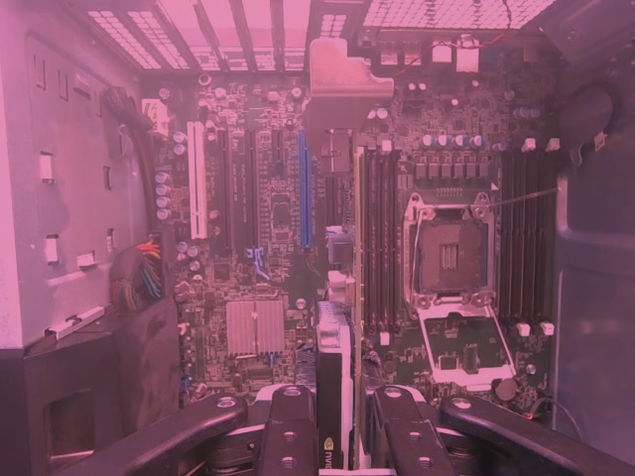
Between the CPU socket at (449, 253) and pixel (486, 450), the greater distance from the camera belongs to the CPU socket at (449, 253).
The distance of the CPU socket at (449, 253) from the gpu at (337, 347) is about 21.9 cm.
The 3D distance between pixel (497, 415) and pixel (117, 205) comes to 24.4 cm.
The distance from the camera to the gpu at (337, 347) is 12.4 cm.
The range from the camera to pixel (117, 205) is 25.2 cm.
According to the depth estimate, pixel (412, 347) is 32.2 cm from the camera.
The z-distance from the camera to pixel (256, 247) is 29.9 cm.
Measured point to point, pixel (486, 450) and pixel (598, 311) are 24.8 cm apart.
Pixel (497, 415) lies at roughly 9.4 cm from the camera.
